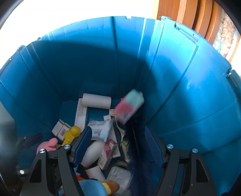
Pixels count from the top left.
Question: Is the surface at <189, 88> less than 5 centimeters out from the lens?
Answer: No.

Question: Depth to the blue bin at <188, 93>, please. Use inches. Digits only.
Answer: 3.7

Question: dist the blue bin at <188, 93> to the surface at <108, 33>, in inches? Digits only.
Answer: 7.7

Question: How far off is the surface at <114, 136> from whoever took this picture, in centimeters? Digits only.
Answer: 23.3

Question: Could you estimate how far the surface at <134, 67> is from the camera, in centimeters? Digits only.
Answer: 24.6

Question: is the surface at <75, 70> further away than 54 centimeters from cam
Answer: No.

